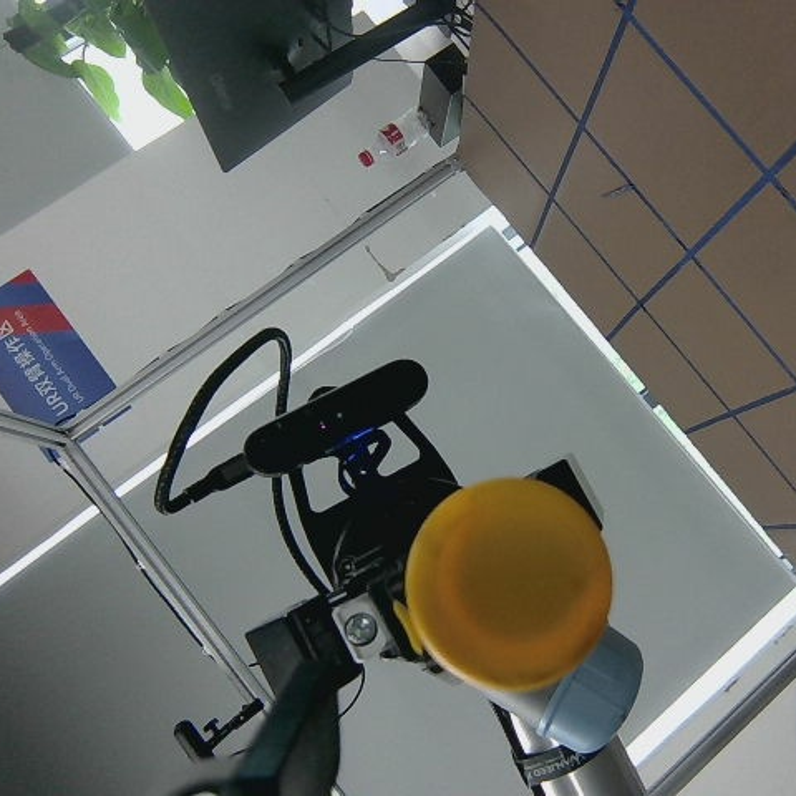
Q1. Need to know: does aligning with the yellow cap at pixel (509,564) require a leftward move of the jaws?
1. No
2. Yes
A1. 2

